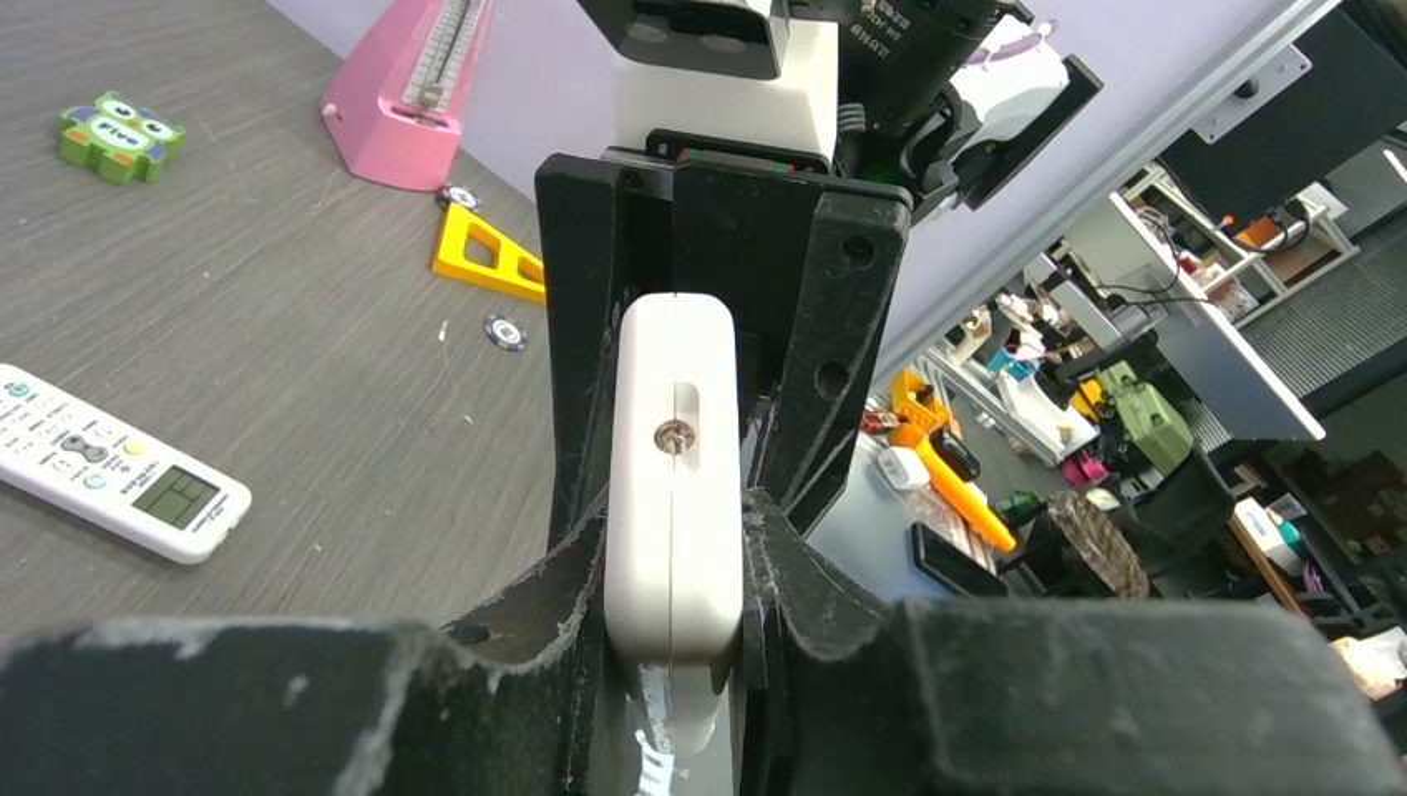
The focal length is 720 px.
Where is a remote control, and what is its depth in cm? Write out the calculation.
Position in the image: (80, 460)
Edges: (83, 517), (128, 427)
Size in pixels = √((128 - 83)² + (517 - 427)²) = 101 px
Physical size ≈ 4.9 cm
Depth = focal length · physical size / size in pixels = 720 · 4.9 / 101 = 34.9 cm
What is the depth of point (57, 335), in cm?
38.9
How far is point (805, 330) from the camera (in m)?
0.179
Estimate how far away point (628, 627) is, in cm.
8.5
